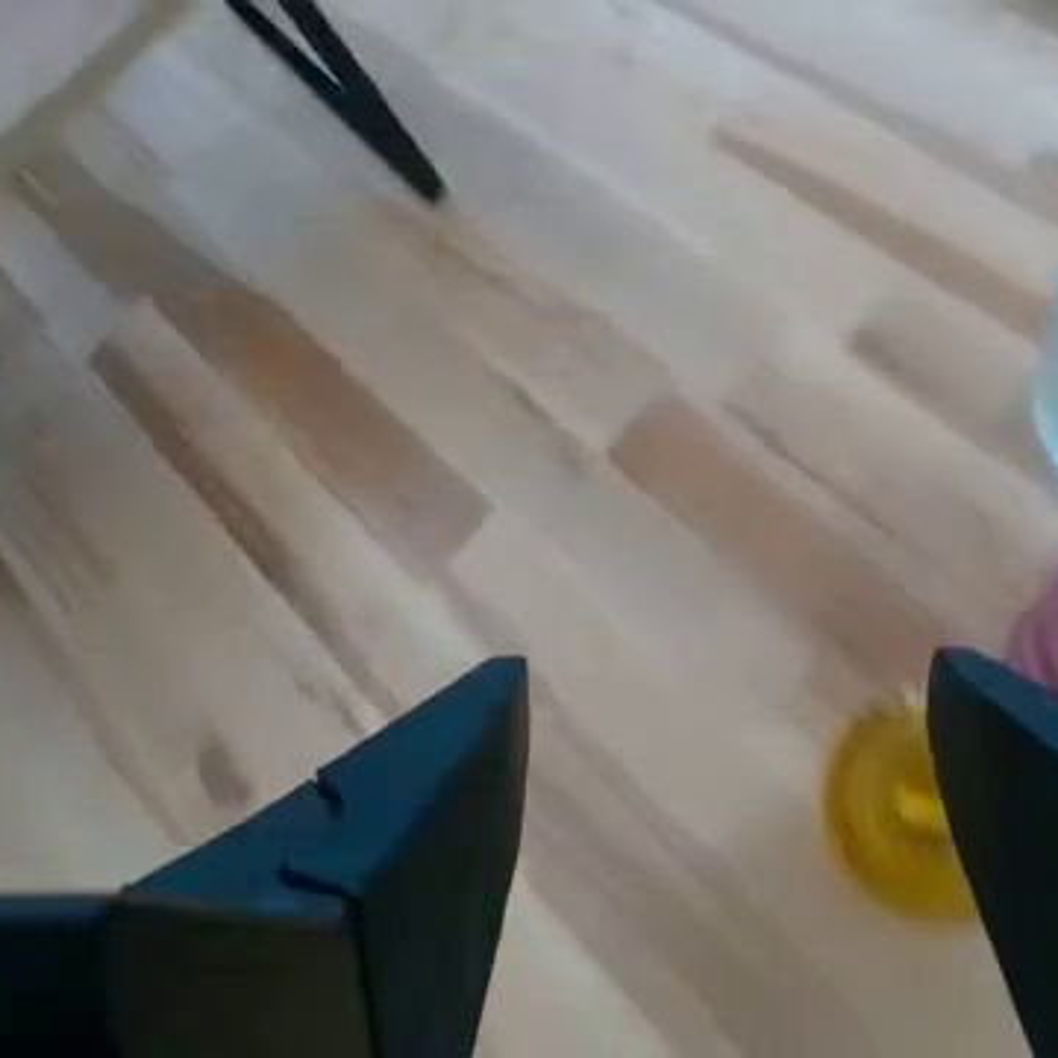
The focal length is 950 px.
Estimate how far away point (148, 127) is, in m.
0.51
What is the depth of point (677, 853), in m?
0.33
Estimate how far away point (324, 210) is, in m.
0.46
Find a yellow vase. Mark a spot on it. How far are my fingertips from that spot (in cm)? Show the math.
Where the fingertips would meet: pixel (733, 692), depth ≈ 10.9 cm
Yellow vase: pixel (889, 821), depth ≈ 29.5 cm
Ahead = object depth − fingertip depth = 29.5 − 10.9 = 18.6 cm
Right of the fingertips ≈ 6.7 cm
Down from the fingertips ≈ 7.2 cm
Straight-line distance = √(ahead² + right² + down²) = √(18.6² + 6.7² + 7.2²) = 21.0 cm
